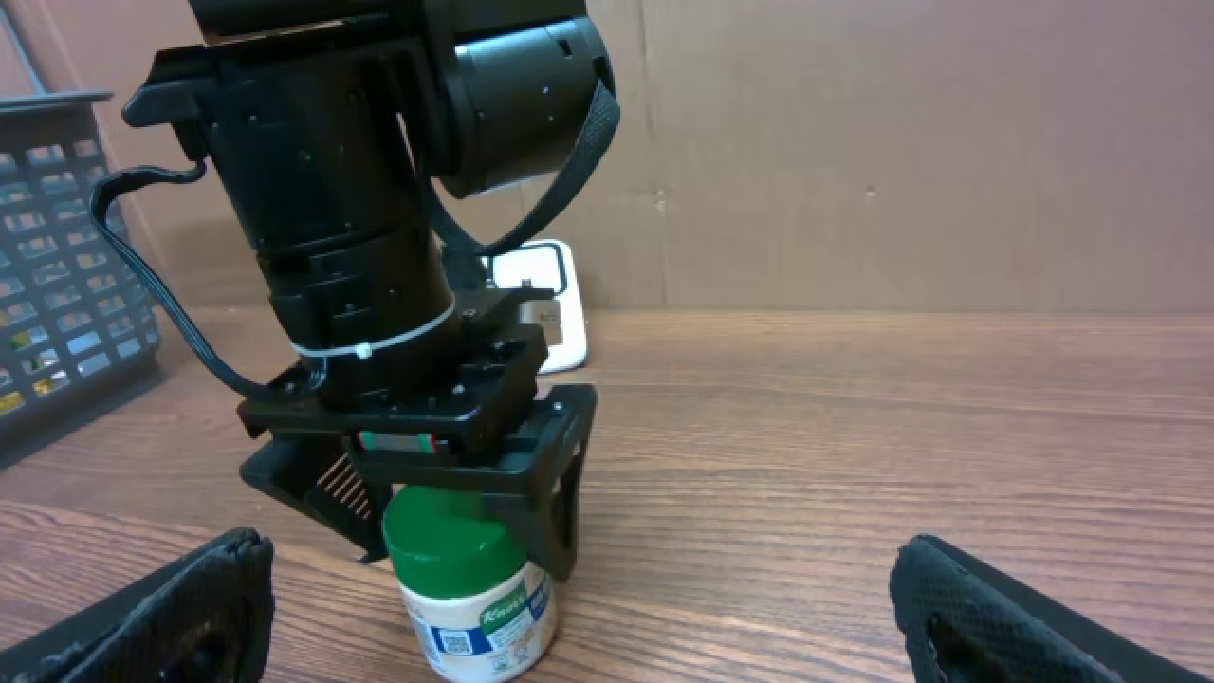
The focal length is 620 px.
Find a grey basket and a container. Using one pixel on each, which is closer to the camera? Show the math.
Grey basket: at (78, 321), depth ~ 55.3 cm
Container: at (478, 594), depth ~ 24.7 cm
Compare the depths: 24.7 < 55.3
Closer to the camera: container
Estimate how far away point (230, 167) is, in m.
0.173
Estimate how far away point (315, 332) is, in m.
0.194
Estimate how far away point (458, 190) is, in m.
0.212
